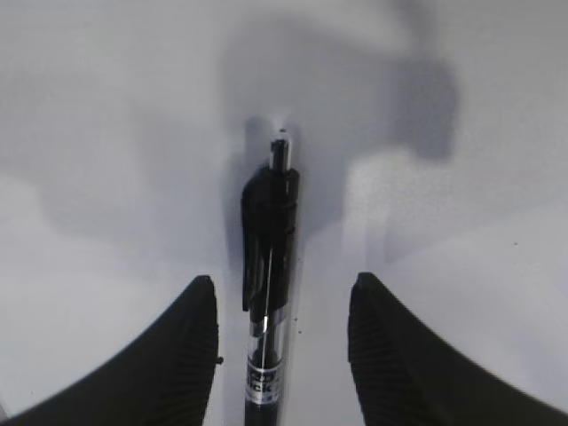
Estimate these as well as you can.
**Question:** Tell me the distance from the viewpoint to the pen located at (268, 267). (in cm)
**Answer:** 12.7 cm

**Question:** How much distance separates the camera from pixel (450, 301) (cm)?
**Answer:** 14.4 cm

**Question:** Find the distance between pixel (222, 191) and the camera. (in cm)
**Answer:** 12.6 cm

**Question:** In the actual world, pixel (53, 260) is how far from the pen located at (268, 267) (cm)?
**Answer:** 6.6 cm

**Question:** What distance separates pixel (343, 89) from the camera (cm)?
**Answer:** 11.5 cm

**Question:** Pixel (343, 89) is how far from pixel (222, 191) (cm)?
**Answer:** 4.5 cm

